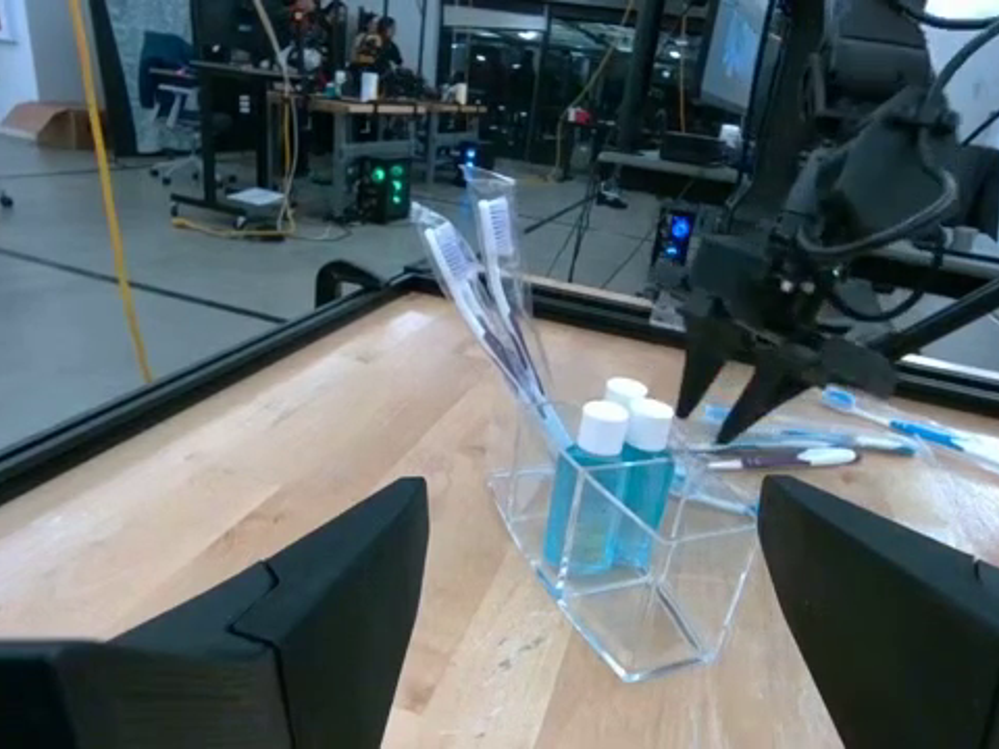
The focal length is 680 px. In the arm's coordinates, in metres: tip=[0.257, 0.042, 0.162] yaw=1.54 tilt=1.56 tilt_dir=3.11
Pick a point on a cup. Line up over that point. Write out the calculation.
Cup: pixel (631, 560)
Spot straight below the gripper: below the image
Error right in the image: about 0.066 m
Error up in the image: about 0.213 m
Image right, in the arm's axes = (cos(yaw), sin(yaw)) = (cos(1.54), sin(1.54)) = (0.031, 1.000)
Image up, in the arm's axes = (-sin(yaw), cos(yaw)) = (-1.000, 0.031)
Move = error right * image right + error up * image up = 0.066 * (0.031, 1.000) + 0.213 * (-1.000, 0.031) = (-0.211, 0.073) m
Goal = tip + move = (0.257, 0.042) + (-0.211, 0.073) = (0.046, 0.115) m
Distance to move = sqrt((-0.211)^2 + 0.073^2) = 0.223 m
Lined up before the move (within 0.02 m)? 0.223 >= 0.02, so no
